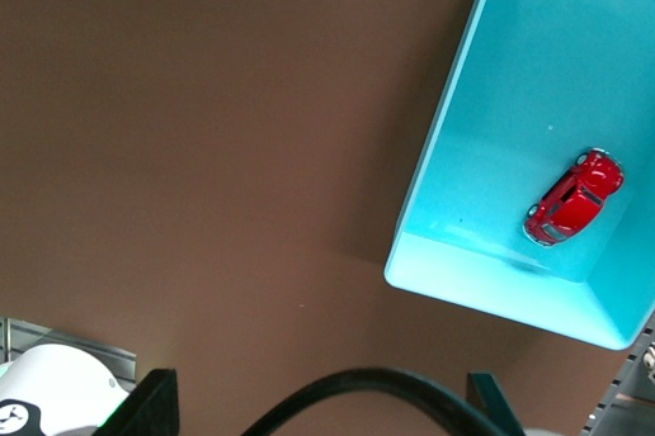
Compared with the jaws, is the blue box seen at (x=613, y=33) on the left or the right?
right
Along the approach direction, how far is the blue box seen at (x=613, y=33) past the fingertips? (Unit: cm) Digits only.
27.5
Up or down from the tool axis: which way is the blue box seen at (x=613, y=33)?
up
